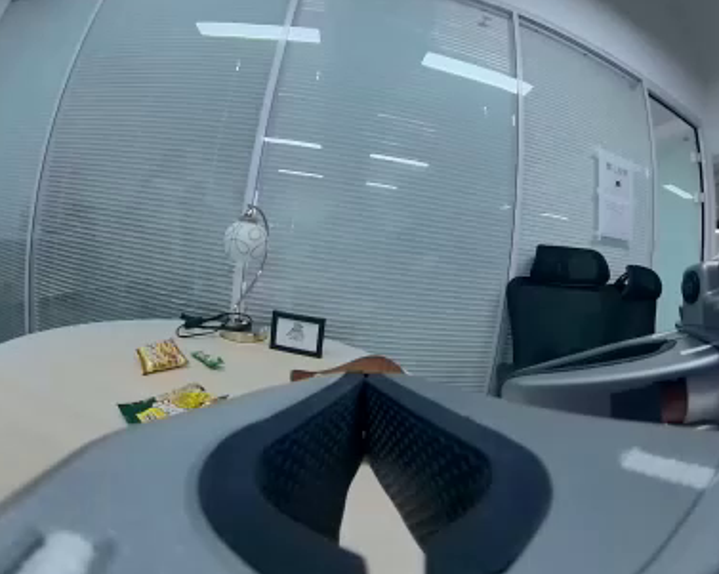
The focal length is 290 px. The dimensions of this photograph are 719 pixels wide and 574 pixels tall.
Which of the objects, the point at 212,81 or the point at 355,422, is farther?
the point at 212,81

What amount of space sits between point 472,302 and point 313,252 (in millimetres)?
672

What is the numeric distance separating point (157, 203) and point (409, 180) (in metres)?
1.001

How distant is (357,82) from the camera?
972 mm

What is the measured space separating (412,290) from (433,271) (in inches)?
4.45

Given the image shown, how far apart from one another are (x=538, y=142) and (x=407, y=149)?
0.668 metres

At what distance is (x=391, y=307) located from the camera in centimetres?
111.8

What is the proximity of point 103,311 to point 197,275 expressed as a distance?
0.479 metres

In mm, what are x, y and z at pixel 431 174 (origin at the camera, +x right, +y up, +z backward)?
(291, 442, -1063)

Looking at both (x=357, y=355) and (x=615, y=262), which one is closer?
(x=357, y=355)

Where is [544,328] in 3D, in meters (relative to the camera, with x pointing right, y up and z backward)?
(0.761, -0.195, -1.091)

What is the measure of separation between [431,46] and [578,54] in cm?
98.5

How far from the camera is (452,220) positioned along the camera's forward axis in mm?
1100

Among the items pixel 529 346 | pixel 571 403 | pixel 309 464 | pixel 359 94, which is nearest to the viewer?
pixel 309 464

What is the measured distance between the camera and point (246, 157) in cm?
97.3

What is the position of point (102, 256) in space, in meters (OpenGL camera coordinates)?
(-1.060, 0.084, -0.953)

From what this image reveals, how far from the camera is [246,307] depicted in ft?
3.450

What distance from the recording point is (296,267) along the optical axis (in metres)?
1.052

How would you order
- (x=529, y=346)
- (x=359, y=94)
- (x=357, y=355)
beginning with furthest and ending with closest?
1. (x=529, y=346)
2. (x=359, y=94)
3. (x=357, y=355)

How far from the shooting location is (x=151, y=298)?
1005 mm

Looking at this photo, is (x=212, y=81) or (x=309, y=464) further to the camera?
(x=212, y=81)

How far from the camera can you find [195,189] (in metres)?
0.969

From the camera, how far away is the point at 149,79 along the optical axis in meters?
0.862
